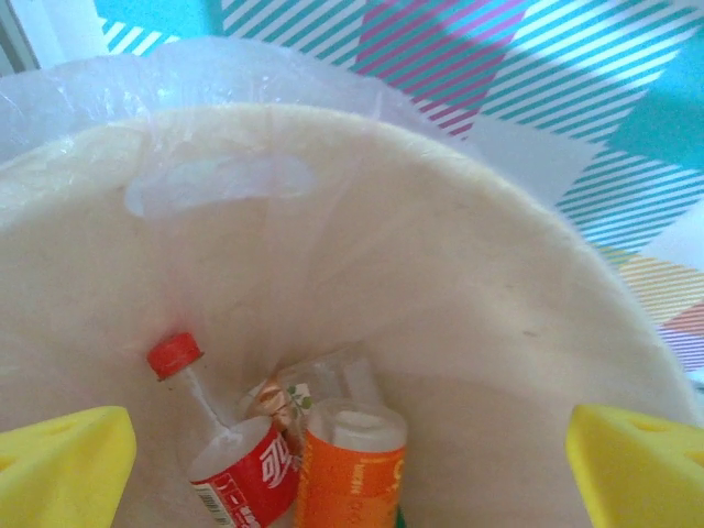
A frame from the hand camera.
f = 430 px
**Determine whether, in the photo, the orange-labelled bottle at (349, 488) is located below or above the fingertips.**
below

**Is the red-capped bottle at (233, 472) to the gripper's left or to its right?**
left

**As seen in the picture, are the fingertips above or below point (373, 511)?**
above

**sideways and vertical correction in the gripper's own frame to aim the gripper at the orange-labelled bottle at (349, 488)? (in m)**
right: 0.001 metres, down: 0.129 metres

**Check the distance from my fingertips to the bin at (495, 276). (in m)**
0.123 metres

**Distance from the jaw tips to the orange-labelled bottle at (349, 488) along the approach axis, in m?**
0.081 metres

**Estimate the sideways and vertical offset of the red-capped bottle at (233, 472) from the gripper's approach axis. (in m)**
left: 0.067 metres, down: 0.151 metres

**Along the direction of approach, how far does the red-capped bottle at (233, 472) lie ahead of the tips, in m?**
0.108 metres

